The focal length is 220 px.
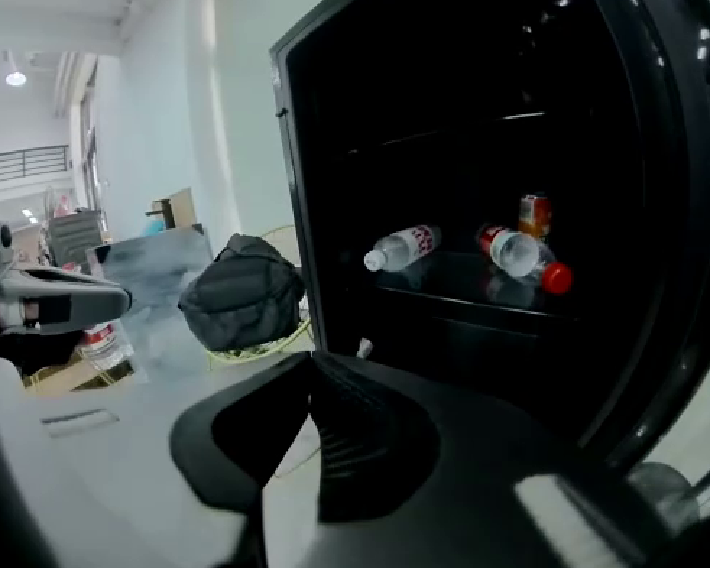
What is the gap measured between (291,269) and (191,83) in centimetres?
115.0

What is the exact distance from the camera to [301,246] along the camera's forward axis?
0.941ft

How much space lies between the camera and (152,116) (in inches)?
29.29

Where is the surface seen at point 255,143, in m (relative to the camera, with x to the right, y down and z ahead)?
(-0.475, -0.689, 0.862)

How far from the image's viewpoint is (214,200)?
925 mm

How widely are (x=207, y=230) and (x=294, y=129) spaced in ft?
3.148

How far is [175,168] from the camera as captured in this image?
83.9 cm

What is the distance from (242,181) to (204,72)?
701 millimetres

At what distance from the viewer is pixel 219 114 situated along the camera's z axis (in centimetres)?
82.8

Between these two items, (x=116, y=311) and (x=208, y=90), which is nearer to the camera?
(x=116, y=311)

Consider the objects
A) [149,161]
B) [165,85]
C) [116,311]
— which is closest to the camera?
[116,311]

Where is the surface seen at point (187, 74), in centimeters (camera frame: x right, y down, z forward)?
(-81.5, -105.9, 58.7)

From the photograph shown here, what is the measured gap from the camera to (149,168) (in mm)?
915

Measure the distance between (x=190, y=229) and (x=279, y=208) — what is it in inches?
17.81

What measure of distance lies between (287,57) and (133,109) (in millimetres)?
1893

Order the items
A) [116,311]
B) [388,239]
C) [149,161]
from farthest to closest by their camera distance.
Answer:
[149,161] > [388,239] > [116,311]

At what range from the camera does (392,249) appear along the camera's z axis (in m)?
0.360

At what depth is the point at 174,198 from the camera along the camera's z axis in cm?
89.2

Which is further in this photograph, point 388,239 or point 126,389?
point 126,389

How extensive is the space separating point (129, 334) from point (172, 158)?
3.156ft

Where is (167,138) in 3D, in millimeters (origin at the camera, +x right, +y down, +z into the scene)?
(-1045, -809, 775)

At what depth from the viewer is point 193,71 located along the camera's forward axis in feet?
1.989

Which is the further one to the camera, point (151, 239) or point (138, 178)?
point (138, 178)
